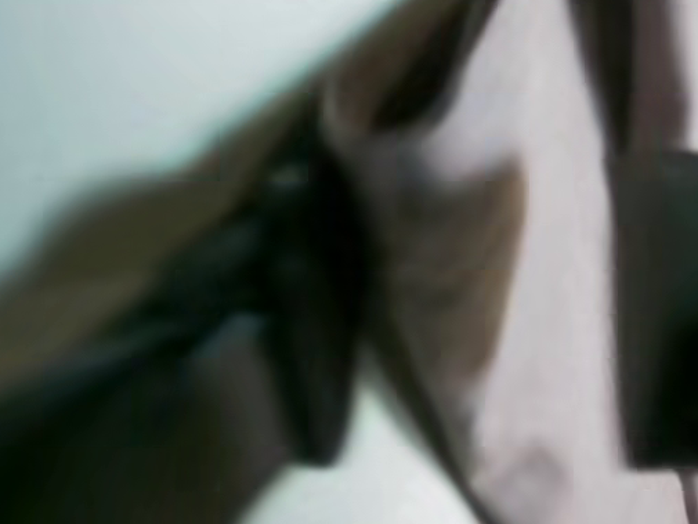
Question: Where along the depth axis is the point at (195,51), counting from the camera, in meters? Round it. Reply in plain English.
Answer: Measured from the camera, the point at (195,51) is 0.10 meters away.

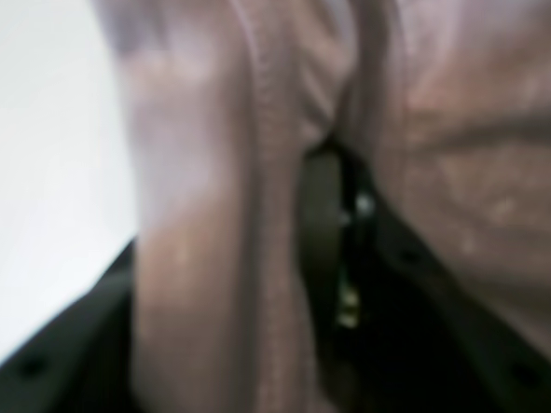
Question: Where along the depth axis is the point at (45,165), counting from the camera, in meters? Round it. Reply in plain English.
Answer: Measured from the camera, the point at (45,165) is 0.13 meters away.

